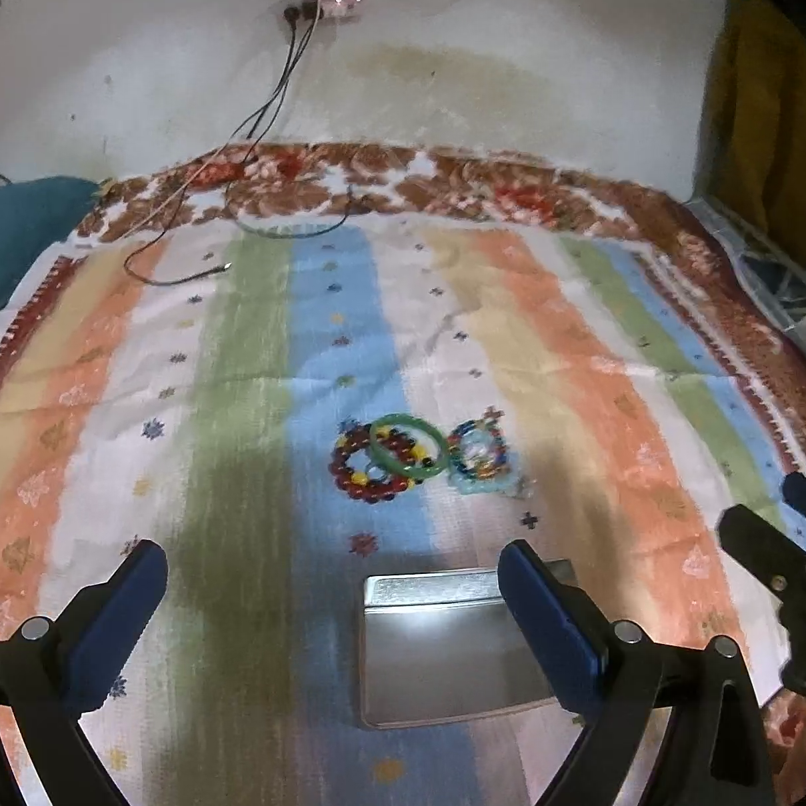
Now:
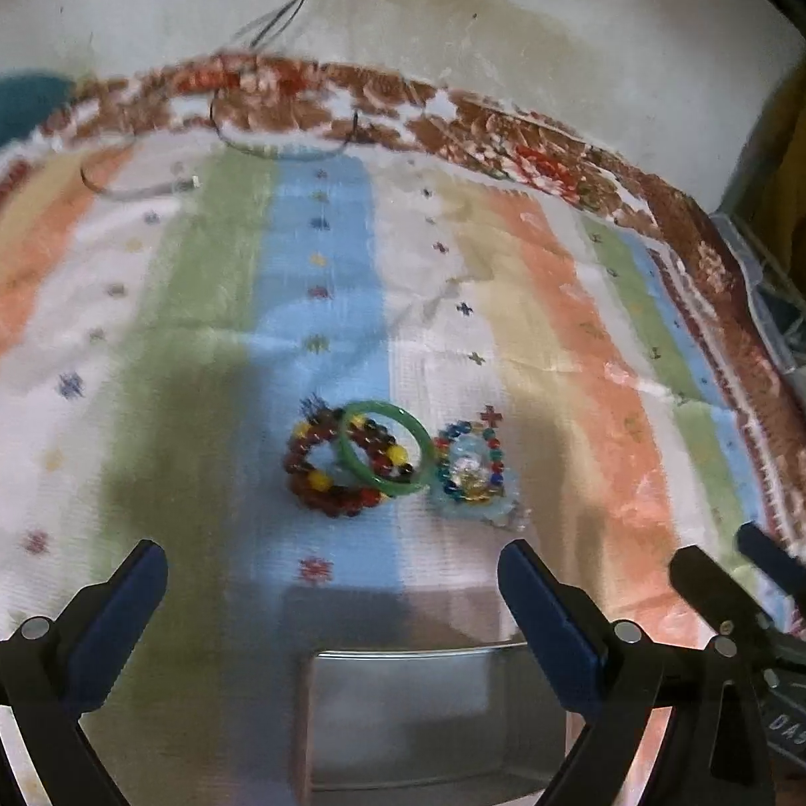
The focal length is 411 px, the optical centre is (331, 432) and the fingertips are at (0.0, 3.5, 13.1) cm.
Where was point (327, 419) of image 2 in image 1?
[360, 432]
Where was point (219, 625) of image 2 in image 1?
[289, 593]
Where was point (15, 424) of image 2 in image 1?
[106, 463]
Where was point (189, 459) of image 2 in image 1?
[255, 474]
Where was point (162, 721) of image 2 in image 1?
[243, 674]
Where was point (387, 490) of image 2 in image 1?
[414, 477]
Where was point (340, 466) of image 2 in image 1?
[375, 466]
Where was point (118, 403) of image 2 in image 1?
[193, 440]
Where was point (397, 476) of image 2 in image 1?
[421, 467]
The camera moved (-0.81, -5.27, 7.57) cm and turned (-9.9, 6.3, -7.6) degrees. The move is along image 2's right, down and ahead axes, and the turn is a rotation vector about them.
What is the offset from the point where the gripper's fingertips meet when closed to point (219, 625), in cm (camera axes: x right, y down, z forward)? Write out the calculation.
Same point in image 1: (289, 593)
Lens distortion: too large to triangulate
Estimated depth ≈ 21.4 cm
Right of the camera ≈ -6.5 cm
Down from the camera ≈ 11.3 cm
From the fingertips = (right, down, depth) - fingertips = (-6.5, 11.3, 21.4) - (0.0, 3.5, 13.1) = (-6.5, 7.8, 8.3) cm
Would closing now pinch that exact spot? no
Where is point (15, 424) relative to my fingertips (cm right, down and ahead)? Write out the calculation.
Same point in image 1: (106, 463)
Lens distortion: significant, but it mostly cancels in the depth
Without the rotation = (106, 463) rotated by (9.9, -6.3, 7.6) degrees = (44, 356)
Shift in y = 356 - 424 = -68 px
Pixels from centre = 356 - 432 = -76 px
Depth = (focal length × move down - pixels from centre × move ahead) / shift = (411 × (-5.27) - (-76) × 7.57) / (-68) = (-2165.97 - (-575.32)) / (-68) = -1590.65 / (-68) = 23.4 cm
Right of the camera ≈ -23.1 cm
Down from the camera ≈ -0.6 cm
From the fingertips = (right, down, depth) - fingertips = (-23.1, -0.6, 23.4) - (0.0, 3.5, 13.1) = (-23.1, -4.1, 10.3) cm
Would closing now pinch that exact spot? no
